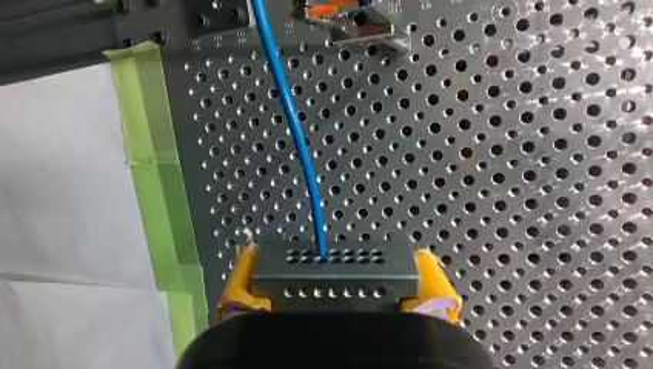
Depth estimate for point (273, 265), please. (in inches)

4.5 inches

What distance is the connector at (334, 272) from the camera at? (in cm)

11.1 centimeters

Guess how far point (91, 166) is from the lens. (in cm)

42.8 centimeters

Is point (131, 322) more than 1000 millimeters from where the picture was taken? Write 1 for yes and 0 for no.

0

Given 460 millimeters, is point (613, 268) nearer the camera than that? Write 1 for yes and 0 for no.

1

